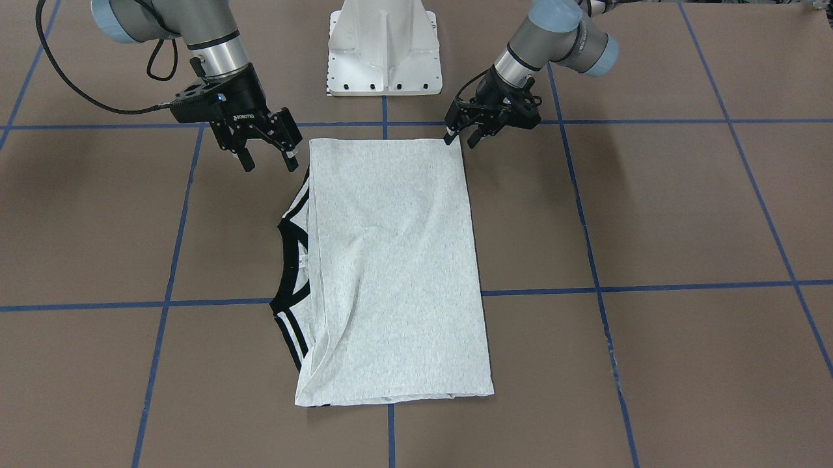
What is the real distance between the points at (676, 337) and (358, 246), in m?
0.611
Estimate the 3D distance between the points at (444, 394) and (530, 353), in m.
0.174
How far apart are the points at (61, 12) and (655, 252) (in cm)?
147.0
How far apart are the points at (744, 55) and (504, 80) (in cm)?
77.8
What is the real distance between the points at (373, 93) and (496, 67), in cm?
32.9
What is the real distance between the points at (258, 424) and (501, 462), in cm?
39.9
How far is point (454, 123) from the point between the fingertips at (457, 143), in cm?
8.1
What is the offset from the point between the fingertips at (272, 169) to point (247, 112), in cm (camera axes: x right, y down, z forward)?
-0.6, -7.2, -9.7
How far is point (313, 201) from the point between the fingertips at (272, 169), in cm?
13.8
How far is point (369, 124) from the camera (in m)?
1.001
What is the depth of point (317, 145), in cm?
93.7
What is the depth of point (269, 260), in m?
0.852
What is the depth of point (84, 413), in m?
0.731
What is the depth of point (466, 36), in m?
1.127
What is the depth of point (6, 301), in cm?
80.0
